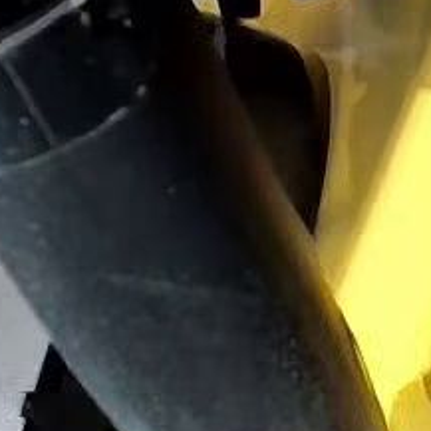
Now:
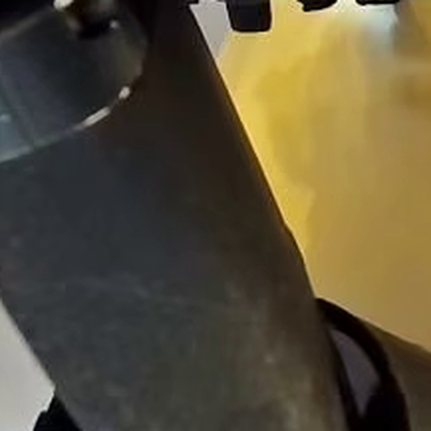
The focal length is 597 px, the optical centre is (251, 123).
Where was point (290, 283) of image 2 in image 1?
on the gripper
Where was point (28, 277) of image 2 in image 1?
on the gripper
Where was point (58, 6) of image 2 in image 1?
moved
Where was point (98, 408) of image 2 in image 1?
on the gripper
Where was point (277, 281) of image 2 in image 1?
on the gripper
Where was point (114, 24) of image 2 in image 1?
on the gripper
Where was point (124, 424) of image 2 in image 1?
on the gripper
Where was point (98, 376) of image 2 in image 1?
on the gripper
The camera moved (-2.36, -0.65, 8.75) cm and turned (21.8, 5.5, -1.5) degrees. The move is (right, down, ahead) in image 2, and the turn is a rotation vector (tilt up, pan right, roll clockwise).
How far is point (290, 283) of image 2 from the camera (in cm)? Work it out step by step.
Match in image 1: it moves with the camera, so can't triangulate
Depth by eye ≈ 7.3 cm
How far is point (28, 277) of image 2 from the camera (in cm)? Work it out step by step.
Match in image 1: it moves with the camera, so can't triangulate
Depth by eye ≈ 6.2 cm
